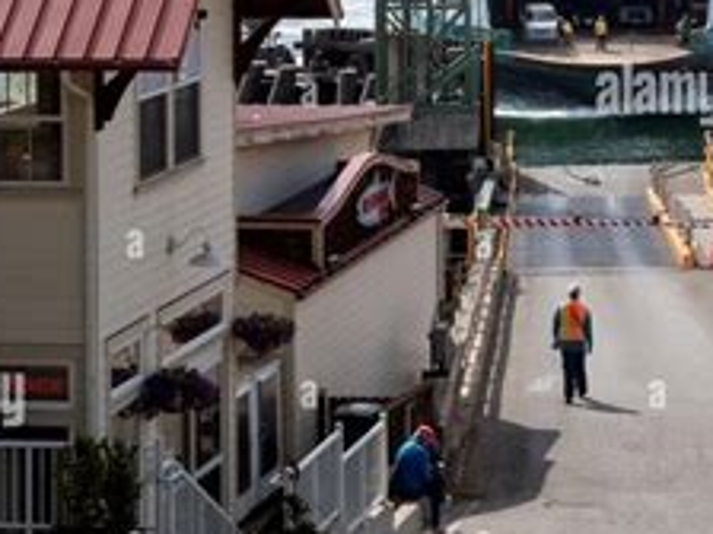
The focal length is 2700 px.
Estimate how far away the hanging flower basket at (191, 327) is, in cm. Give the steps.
Edges: (169, 337), (220, 309)
Actual size ≈ 38.4 cm
Size in the image = √((220 − 169)² + (337 − 309)²) = 58 px
Distance = focal length × actual size / size in the image = 2700 × 38.4 / 58 = 1787.6 cm
